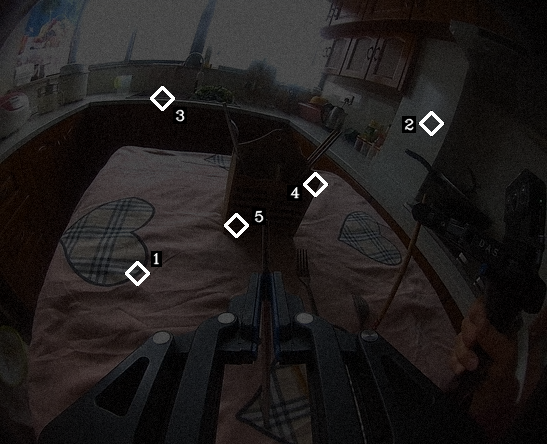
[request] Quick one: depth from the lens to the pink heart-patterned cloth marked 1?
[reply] about 9.9 in
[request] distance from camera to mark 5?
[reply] about 14.6 in
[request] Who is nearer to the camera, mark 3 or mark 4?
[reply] mark 4
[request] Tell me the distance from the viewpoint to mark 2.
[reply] about 25.7 in
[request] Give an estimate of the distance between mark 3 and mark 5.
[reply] about 49.9 in
